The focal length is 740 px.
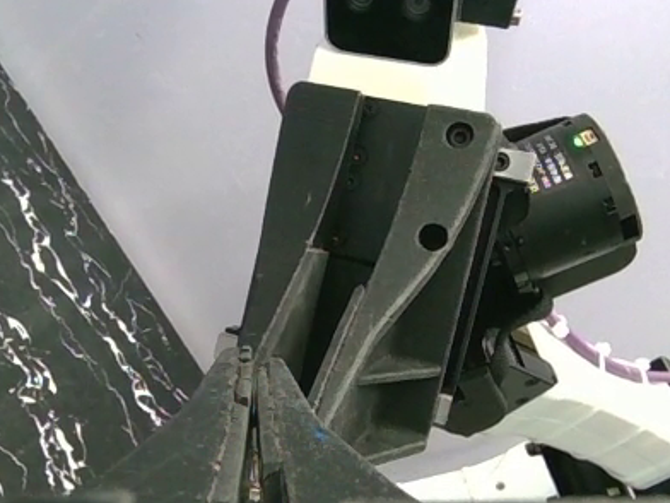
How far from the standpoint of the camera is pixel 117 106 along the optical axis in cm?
82.8

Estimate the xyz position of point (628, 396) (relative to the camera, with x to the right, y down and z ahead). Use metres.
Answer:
(0.167, 0.083, 0.438)

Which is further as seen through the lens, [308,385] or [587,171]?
[587,171]

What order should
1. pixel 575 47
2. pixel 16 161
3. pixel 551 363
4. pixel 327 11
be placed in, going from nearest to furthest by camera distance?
pixel 327 11
pixel 551 363
pixel 575 47
pixel 16 161

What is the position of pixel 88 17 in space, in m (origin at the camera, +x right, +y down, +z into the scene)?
(-0.278, -0.262, 0.816)

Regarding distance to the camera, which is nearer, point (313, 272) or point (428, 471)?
point (313, 272)

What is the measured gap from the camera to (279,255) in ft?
0.66

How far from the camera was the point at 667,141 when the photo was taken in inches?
27.22

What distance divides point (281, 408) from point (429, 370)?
0.359ft

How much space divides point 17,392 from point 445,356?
48.1 centimetres

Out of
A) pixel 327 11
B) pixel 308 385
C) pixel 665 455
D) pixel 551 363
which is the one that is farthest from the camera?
pixel 665 455

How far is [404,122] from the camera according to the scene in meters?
0.23

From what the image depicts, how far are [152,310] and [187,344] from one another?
0.195 feet

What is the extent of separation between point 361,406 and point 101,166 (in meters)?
0.72

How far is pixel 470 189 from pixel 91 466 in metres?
0.52

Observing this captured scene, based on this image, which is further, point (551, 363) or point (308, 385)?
point (551, 363)

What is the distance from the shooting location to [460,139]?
0.715ft

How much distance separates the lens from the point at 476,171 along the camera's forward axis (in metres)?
0.21

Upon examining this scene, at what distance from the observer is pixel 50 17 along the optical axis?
2.718ft

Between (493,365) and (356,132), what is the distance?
154 mm

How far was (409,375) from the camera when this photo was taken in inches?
8.13

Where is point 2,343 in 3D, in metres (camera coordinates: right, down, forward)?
(-0.284, 0.078, 0.603)

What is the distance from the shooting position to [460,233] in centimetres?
21.8
